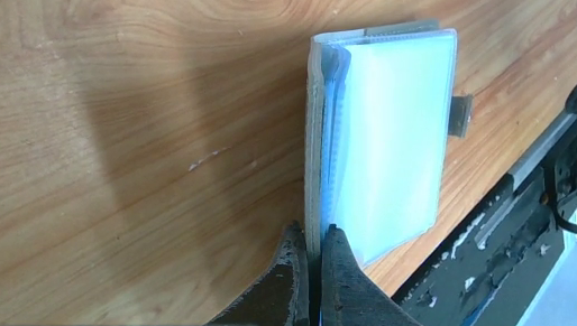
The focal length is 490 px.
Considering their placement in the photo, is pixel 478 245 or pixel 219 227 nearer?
pixel 219 227

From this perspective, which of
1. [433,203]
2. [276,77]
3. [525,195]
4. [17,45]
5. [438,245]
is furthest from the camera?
[525,195]

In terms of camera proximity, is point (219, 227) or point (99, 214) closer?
point (99, 214)

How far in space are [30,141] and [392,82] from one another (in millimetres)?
128

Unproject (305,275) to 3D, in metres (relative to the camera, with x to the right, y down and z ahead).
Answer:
(0.004, 0.025, 0.105)

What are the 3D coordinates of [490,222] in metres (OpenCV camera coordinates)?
(0.138, 0.041, 0.322)

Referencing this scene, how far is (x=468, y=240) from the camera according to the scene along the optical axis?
0.302m

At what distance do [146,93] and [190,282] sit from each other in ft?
0.215

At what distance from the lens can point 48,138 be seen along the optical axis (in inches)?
5.32

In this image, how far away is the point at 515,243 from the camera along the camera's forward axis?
0.348 m

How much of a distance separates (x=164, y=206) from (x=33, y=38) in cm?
6.1

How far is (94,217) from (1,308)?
0.108 feet

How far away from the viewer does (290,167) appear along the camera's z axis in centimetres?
19.4

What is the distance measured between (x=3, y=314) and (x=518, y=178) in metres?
0.325

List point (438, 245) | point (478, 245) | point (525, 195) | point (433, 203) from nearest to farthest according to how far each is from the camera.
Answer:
1. point (433, 203)
2. point (438, 245)
3. point (478, 245)
4. point (525, 195)

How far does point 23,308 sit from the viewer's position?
0.135 m

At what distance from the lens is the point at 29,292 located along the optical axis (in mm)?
136

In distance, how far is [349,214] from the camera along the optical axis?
20.2 cm

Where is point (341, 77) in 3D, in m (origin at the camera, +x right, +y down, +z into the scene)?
(0.019, -0.030, 0.175)

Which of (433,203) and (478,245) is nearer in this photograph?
(433,203)

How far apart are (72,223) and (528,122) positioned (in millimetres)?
314

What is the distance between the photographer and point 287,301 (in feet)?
0.292

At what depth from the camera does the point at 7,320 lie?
0.133 meters
